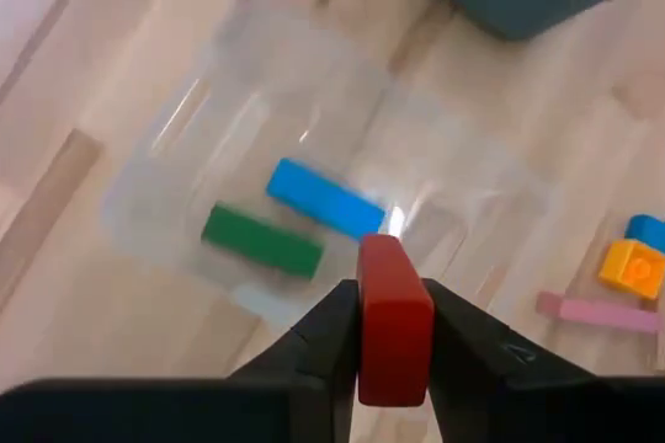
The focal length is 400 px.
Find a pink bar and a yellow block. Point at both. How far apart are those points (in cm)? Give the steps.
Pink bar: at (596, 313), depth ~ 28.0 cm
Yellow block: at (634, 268), depth ~ 27.9 cm
Gap across the image ~ 4.1 cm
Depth gap = 28.0 - 27.9 = 0.1 cm
Total distance = sqrt(gap across the image**2 + depth gap**2) = sqrt(4.1**2 + 0.1**2) = 4.1 cm
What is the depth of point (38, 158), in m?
0.26
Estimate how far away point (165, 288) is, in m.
0.26
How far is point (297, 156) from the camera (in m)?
0.27
